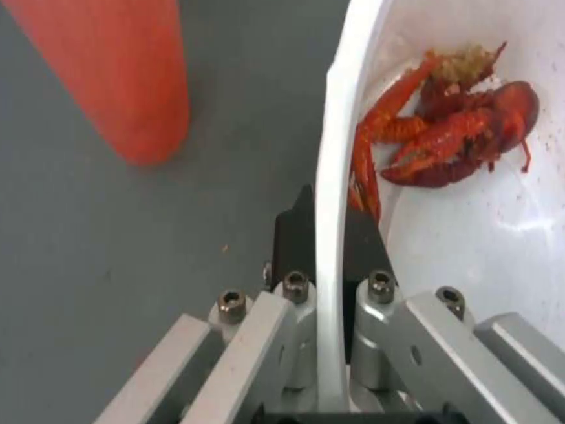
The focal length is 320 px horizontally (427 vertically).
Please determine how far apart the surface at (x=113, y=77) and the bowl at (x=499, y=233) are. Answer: Approximately 21.8 centimetres.
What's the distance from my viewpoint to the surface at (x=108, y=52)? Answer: The camera is 13.0 centimetres from the surface at (x=108, y=52).
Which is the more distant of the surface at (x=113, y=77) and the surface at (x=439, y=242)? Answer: Probably the surface at (x=439, y=242).
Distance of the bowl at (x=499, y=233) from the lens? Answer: Somewhere near 18.5 centimetres.
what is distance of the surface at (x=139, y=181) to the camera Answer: Close to 19.7 centimetres.
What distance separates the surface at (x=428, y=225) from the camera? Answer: 18.3 centimetres or so.
